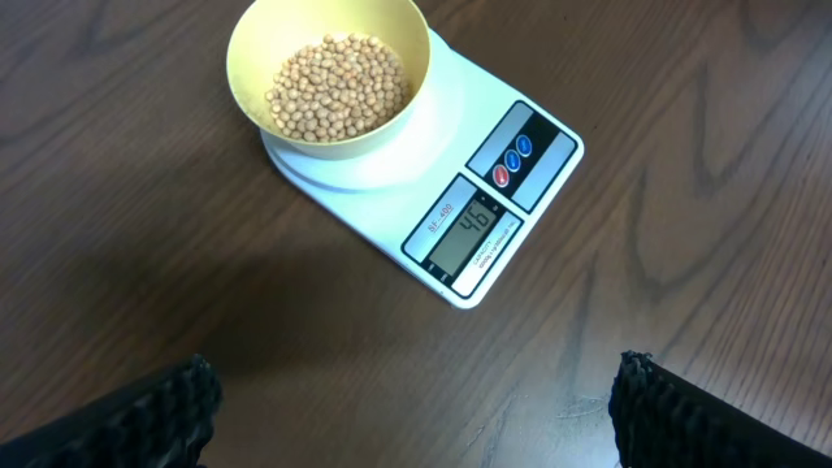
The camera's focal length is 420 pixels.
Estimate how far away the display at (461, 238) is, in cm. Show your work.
True size ≈ 5.0 cm
Edge pixels: (440, 266), (485, 208)
Size in the image = √((485 - 440)² + (266 - 208)²) = 73 px
Depth = focal length × true size / size in the image = 420 × 5.0 / 73 = 28.8 cm
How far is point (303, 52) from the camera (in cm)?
28.8
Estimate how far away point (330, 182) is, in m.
0.272
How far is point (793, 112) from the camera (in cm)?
32.8
